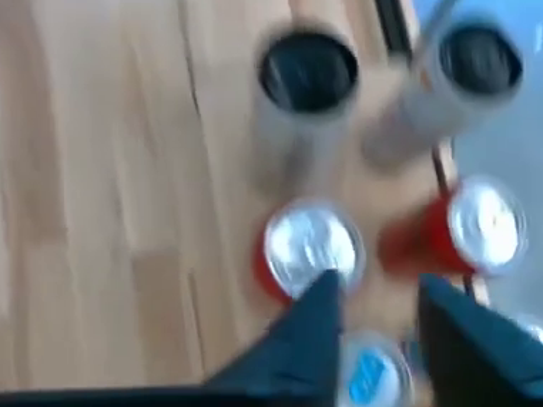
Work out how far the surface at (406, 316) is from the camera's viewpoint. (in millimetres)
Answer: 373
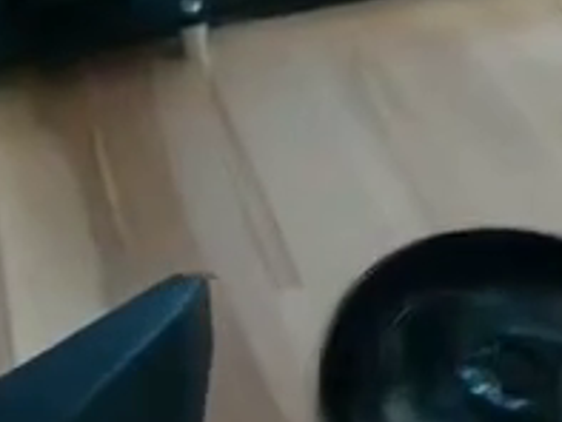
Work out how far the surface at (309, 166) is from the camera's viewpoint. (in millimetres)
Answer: 390
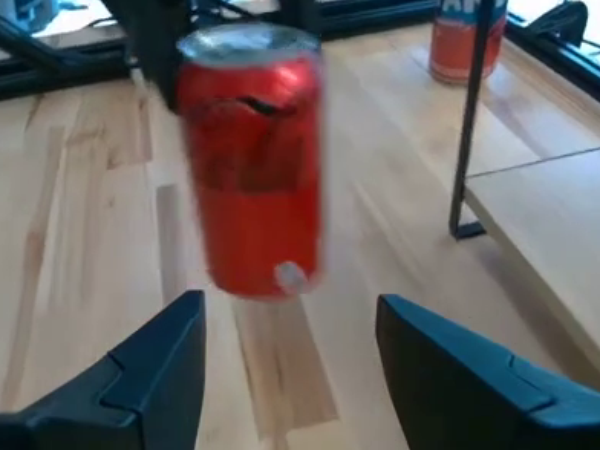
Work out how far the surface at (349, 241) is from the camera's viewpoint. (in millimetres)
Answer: 359
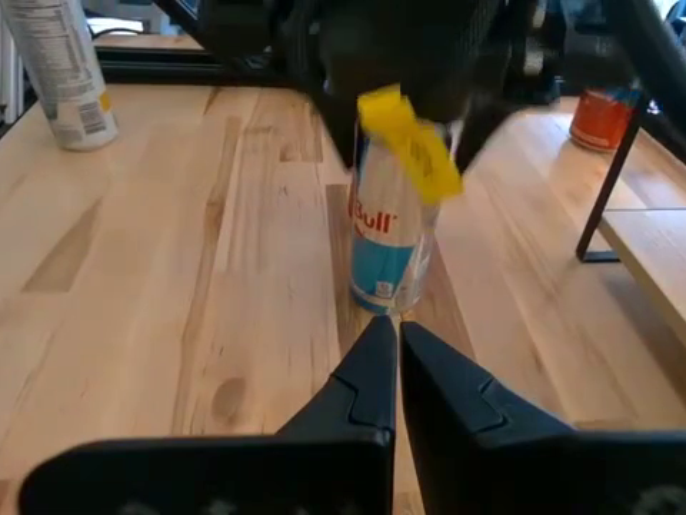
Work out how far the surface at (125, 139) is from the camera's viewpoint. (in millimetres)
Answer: 480
